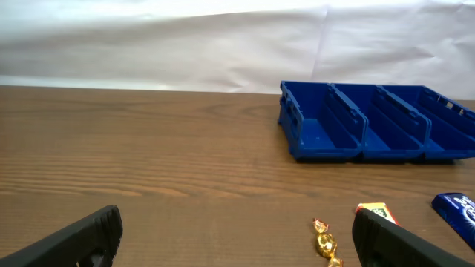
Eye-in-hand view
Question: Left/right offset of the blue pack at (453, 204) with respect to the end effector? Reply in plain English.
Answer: Laterally, the blue pack at (453, 204) lies away from the gripper tips by 260 mm to the right.

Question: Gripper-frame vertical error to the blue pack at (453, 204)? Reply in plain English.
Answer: In gripper coordinates, the vertical correction needed to align with the blue pack at (453, 204) is 133 mm down.

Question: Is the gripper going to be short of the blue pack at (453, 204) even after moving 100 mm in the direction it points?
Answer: Yes

